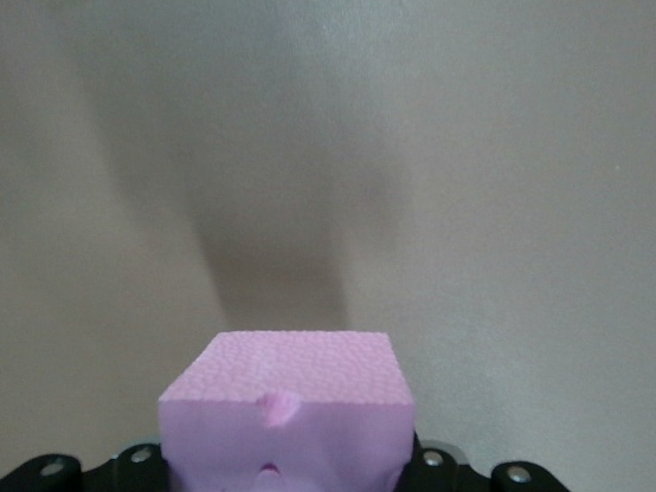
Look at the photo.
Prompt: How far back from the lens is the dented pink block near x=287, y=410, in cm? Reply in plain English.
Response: The dented pink block near x=287, y=410 sits 10.5 centimetres from the camera.

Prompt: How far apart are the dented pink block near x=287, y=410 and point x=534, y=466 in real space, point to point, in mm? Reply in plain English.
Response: The real-world distance between the dented pink block near x=287, y=410 and point x=534, y=466 is approximately 58 millimetres.

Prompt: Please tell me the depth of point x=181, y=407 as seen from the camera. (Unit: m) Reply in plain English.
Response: From the viewpoint of this photo, point x=181, y=407 is 0.103 metres away.

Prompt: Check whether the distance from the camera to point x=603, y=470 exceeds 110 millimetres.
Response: Yes

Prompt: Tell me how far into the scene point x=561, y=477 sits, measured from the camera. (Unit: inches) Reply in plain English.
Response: In camera coordinates, point x=561, y=477 has a depth of 9.5 inches.

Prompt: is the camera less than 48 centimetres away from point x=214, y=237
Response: Yes

